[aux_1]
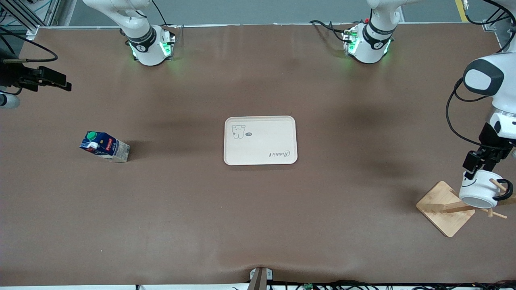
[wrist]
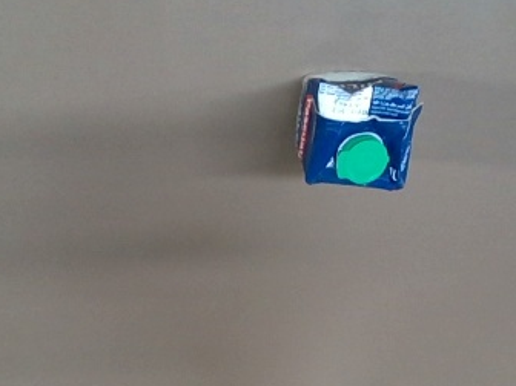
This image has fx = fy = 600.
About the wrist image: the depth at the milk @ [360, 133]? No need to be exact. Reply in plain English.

Roughly 380 millimeters from the viewpoint.

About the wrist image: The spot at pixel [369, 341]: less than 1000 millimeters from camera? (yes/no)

yes

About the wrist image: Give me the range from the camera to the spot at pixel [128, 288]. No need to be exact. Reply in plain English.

It's 635 millimeters away.

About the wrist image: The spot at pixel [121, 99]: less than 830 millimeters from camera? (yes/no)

yes

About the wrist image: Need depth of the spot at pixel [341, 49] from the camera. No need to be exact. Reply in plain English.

I'd say 563 millimeters.

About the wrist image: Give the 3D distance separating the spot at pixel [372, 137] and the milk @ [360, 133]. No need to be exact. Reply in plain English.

About 8 millimeters.

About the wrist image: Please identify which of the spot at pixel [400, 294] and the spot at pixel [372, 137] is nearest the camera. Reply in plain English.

The spot at pixel [372, 137], I think.

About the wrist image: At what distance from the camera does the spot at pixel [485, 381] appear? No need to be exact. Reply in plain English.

Close to 644 millimeters.

